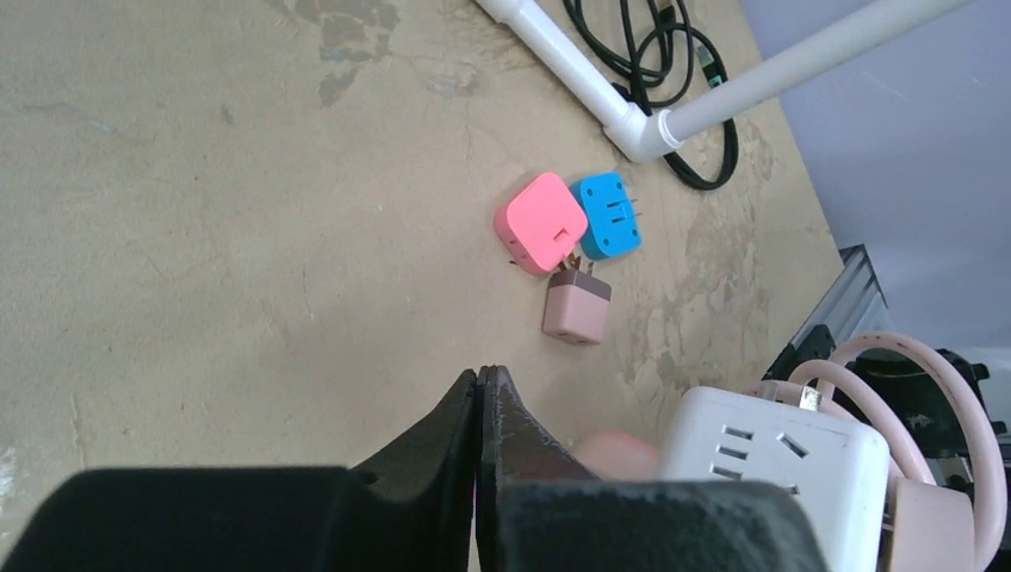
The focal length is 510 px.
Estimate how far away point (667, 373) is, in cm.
43.1
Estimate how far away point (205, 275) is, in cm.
24.7
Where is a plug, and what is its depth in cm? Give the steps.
Pixel: (612, 238)
Opposite edges: (597, 176), (613, 255)
Apparent span = sqrt((613 - 597)^2 + (255 - 176)^2) = 81 px
Physical span ≈ 6.3 cm
Distance = focal length * physical span / apparent span = 510 * 6.3 / 81 = 39.7 cm
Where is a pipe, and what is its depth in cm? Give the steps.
Pixel: (848, 32)
Opposite edges: (802, 40), (819, 74)
Apparent span = sqrt((819 - 802)^2 + (74 - 40)^2) = 38 px
Physical span ≈ 2.4 cm
Distance = focal length * physical span / apparent span = 510 * 2.4 / 38 = 32.2 cm
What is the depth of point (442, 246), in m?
0.33
